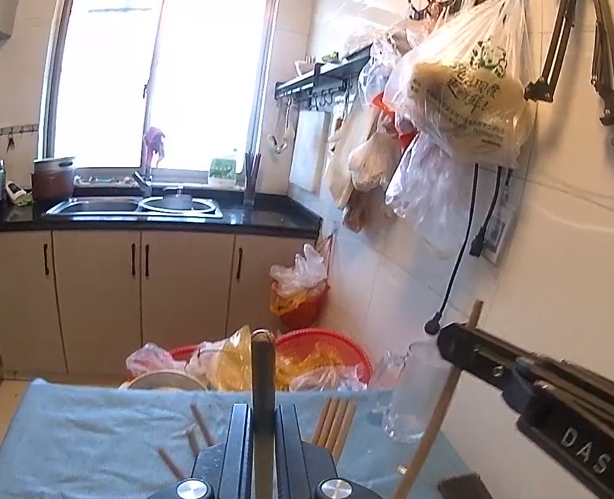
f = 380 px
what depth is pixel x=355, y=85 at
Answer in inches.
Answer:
about 48.9 in
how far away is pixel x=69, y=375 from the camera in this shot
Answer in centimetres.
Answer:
about 139.0 cm
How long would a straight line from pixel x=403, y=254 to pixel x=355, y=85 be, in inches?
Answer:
about 25.9 in
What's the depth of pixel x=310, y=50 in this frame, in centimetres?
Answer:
about 179.5 cm
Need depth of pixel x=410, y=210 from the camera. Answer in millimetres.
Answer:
about 754 mm
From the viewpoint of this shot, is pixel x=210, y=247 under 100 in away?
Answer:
yes
